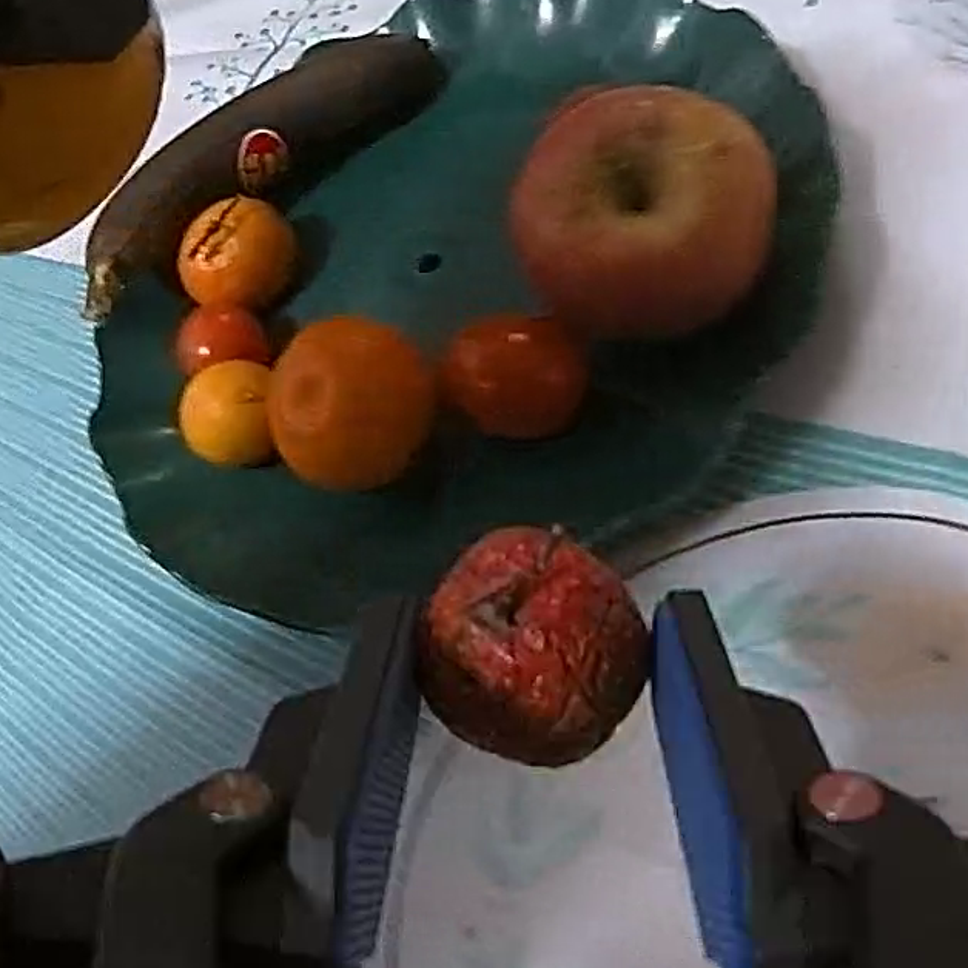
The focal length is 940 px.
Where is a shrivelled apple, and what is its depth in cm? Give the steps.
Pixel: (527, 649)
Edges: (439, 578), (623, 720)
Apparent size = sqrt((623 - 439)**2 + (720 - 578)**2) = 232 px
True size ~ 2.9 cm
Distance = focal length * true size / apparent size = 940 * 2.9 / 232 = 11.8 cm
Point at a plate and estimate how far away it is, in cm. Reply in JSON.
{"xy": [686, 37], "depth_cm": 29.0}
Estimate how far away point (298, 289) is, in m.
0.308
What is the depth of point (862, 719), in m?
0.185
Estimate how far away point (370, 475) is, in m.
0.233
